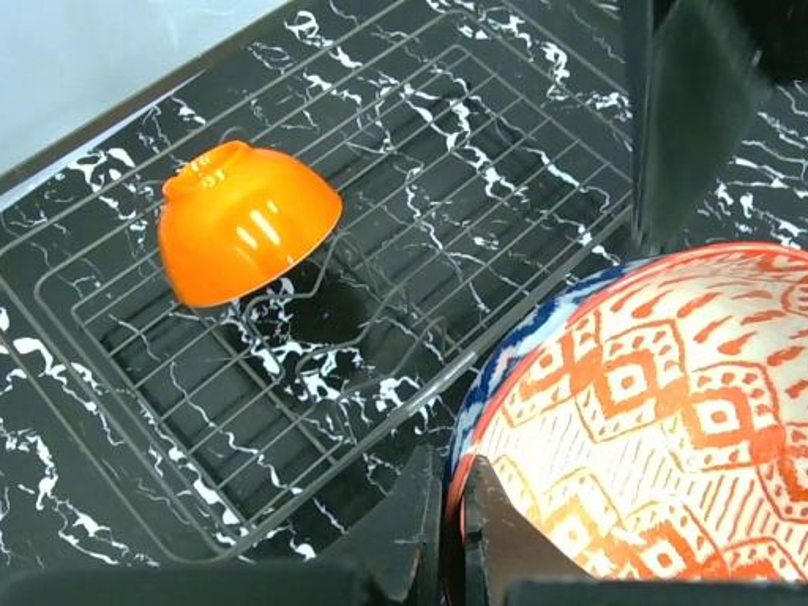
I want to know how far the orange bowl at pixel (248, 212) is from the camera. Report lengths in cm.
34.2
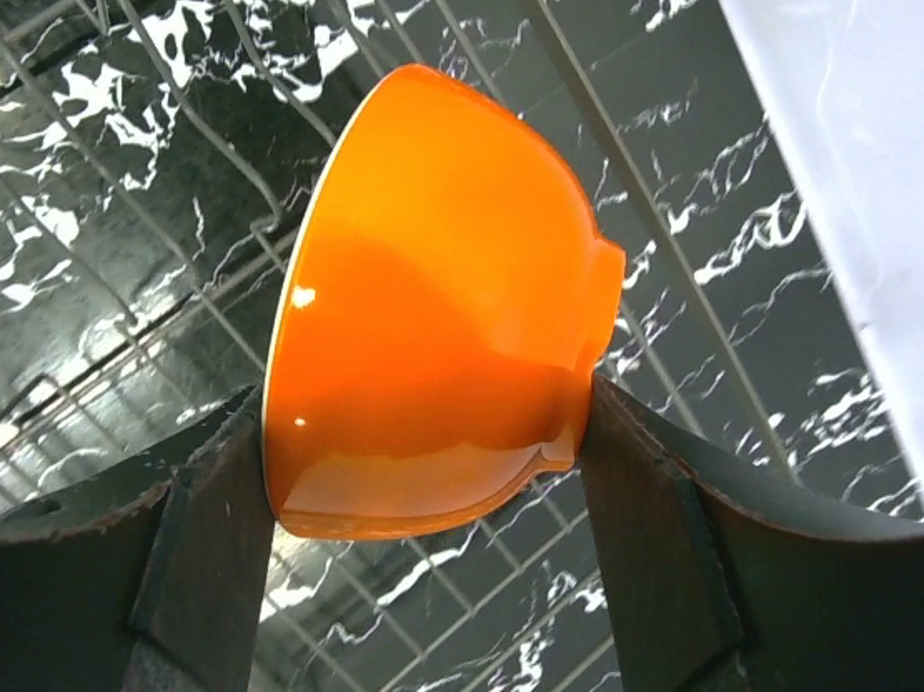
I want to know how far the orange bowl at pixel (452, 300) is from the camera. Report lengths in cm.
11.1
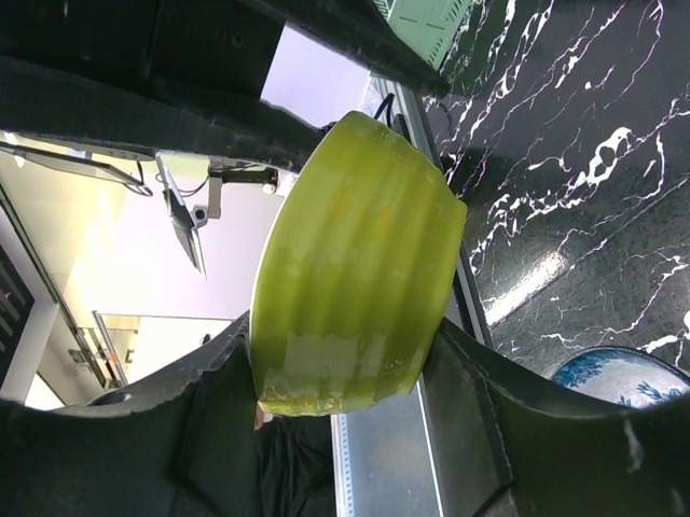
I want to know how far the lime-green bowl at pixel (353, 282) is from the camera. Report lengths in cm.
10.7
